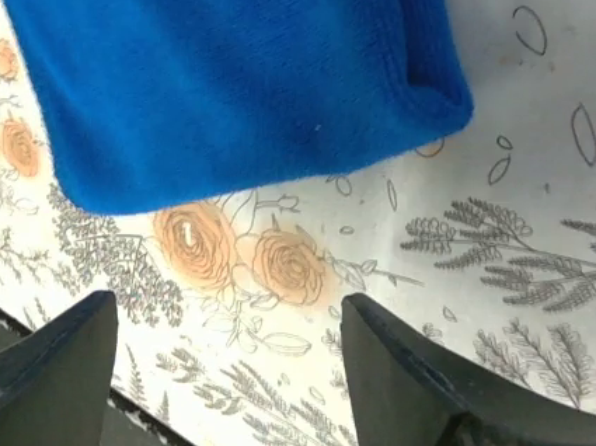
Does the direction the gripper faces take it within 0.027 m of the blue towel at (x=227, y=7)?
No.
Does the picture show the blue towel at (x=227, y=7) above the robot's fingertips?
Yes.
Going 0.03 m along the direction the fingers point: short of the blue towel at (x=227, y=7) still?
Yes.
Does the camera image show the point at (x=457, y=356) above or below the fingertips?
Below.
